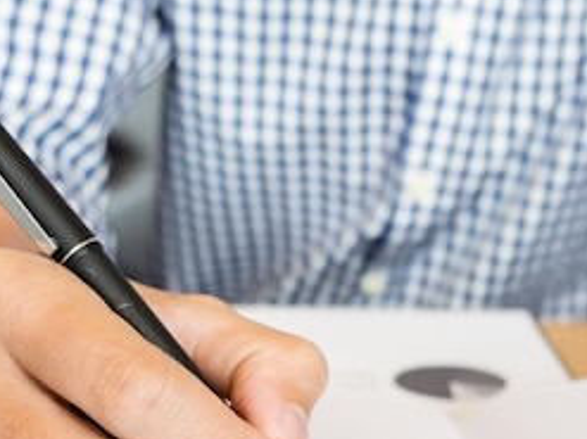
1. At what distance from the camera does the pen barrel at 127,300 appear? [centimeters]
Somewhere near 35.7cm.
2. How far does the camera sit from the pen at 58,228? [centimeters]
The pen at 58,228 sits about 35.8cm away.
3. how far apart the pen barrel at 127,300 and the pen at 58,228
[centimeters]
Around 2.2cm, point to point.
